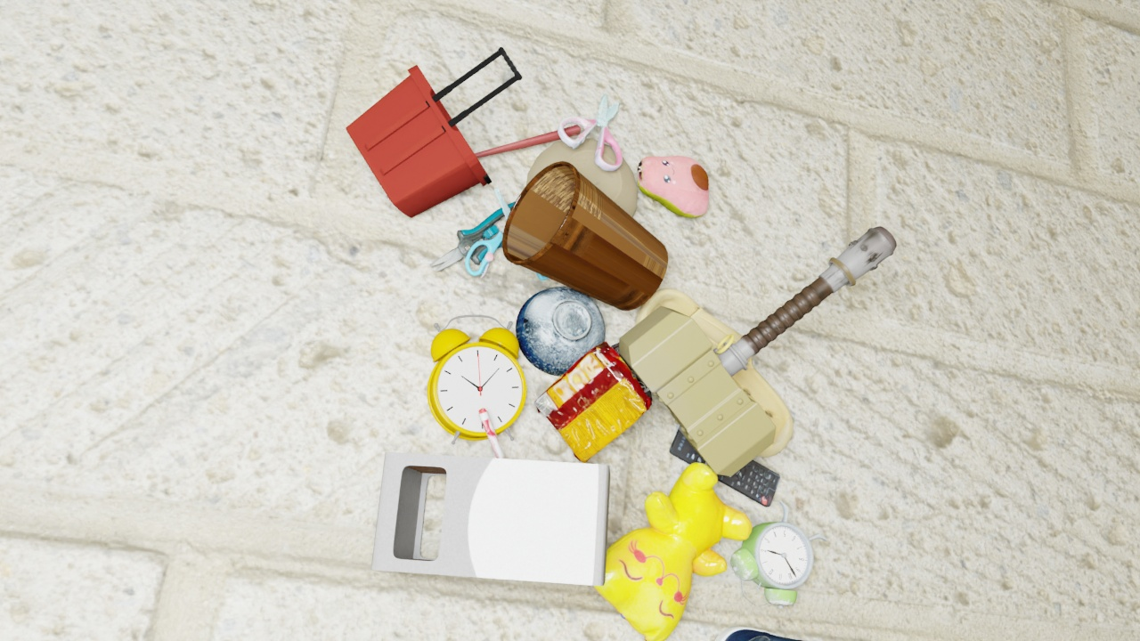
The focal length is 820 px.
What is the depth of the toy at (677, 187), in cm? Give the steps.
Edge pixels: (638, 187), (709, 187)
Real size across the view: about 9.5 cm
Apparent size = 709 - 638 = 71 px
Depth = focal length * real size / apparent size = 820 * 9.5 / 71 = 109.7 cm
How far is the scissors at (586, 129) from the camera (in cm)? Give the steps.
Edge pixels: (604, 95), (604, 171)
Real size across the view: about 10.0 cm
Apparent size = 171 - 95 = 76 px
Depth = focal length * real size / apparent size = 820 * 10.0 / 76 = 107.9 cm
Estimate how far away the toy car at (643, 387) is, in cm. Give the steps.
Edge pixels: (614, 344), (652, 400)
Real size across the view: about 8.3 cm
Apparent size = sqrt((652 - 614)^2 + (400 - 344)^2) = 68 px
Depth = focal length * real size / apparent size = 820 * 8.3 / 68 = 100.1 cm
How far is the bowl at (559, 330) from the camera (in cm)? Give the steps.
Edge pixels: (524, 356), (595, 301)
Real size across the view: about 10.9 cm
Apparent size = sqrt((595 - 524)^2 + (356 - 301)^2) = 90 px
Depth = focal length * real size / apparent size = 820 * 10.9 / 90 = 99.3 cm
